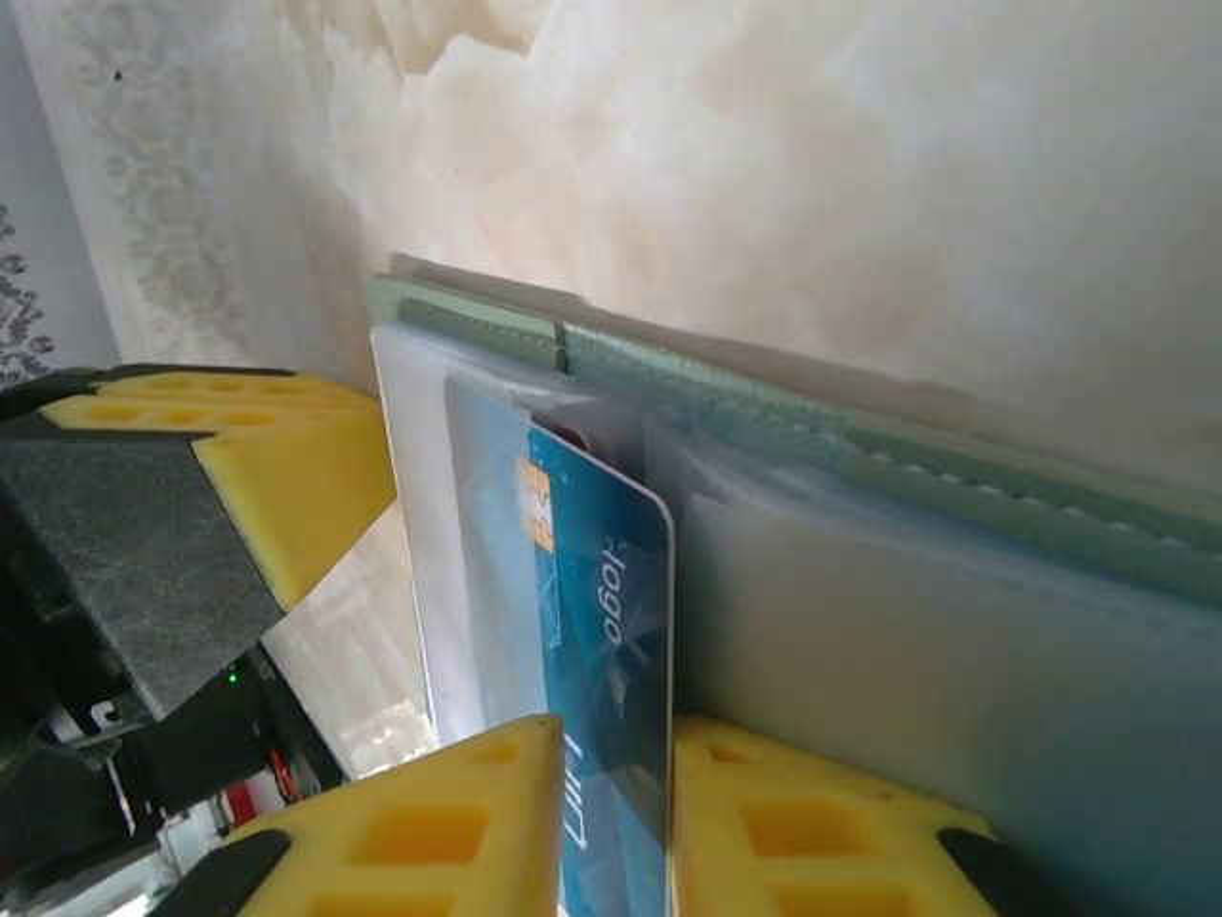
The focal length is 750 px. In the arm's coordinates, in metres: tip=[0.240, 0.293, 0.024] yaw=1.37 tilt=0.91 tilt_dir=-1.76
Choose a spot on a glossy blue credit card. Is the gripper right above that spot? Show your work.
Glossy blue credit card: pixel (596, 612)
Going straight down, the gripper lands at: (616, 750)
Gap right in the picture ≈ -0.006 m
Gap up in the picture ≈ 0.017 m
Picture right, in the arm's axes = (cos(yaw), sin(yaw)) = (cos(1.37), sin(1.37)) = (0.199, 0.980)
Picture up, in the arm's axes = (-sin(yaw), cos(yaw)) = (-0.980, 0.199)
Move = gap right × picture right + gap up × picture up = -0.006 × (0.199, 0.980) + 0.017 × (-0.980, 0.199) = (-0.018, -0.002) m
Target = tip + move = (0.240, 0.293) + (-0.018, -0.002) = (0.222, 0.291) m
Length of the move = √((-0.018)² + (-0.002)²) = 0.018 m
Lined up (within 0.02 m)? 0.018 < 0.02, so yes
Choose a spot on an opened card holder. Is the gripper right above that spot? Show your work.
Opened card holder: pixel (860, 449)
Going straight down, the gripper lands at: (616, 750)
Gap right in the picture ≈ 0.018 m
Gap up in the picture ≈ 0.042 m
Picture right, in the arm's axes = (cos(yaw), sin(yaw)) = (cos(1.37), sin(1.37)) = (0.199, 0.980)
Picture up, in the arm's axes = (-sin(yaw), cos(yaw)) = (-0.980, 0.199)
Move = gap right × picture right + gap up × picture up = 0.018 × (0.199, 0.980) + 0.042 × (-0.980, 0.199) = (-0.038, 0.026) m
Target = tip + move = (0.240, 0.293) + (-0.038, 0.026) = (0.202, 0.319) m
Length of the move = √((-0.038)² + 0.026²) = 0.046 m
Lined up (within 0.02 m)? 0.046 ≥ 0.02, so no
